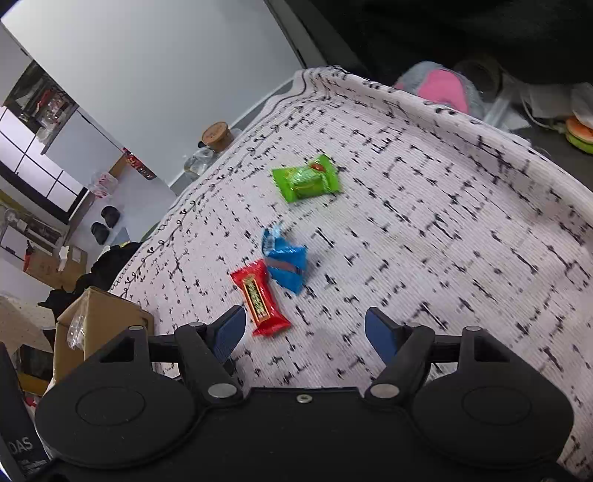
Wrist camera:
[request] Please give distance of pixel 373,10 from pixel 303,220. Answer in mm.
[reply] 237 mm.
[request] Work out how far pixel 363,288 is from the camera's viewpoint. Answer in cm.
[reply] 20.3 cm.
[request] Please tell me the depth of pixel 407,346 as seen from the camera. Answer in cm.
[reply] 7.8 cm.
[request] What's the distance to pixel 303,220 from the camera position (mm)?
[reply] 252 mm.
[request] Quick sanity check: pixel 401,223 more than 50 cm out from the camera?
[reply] No.
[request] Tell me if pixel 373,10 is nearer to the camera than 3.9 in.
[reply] No.
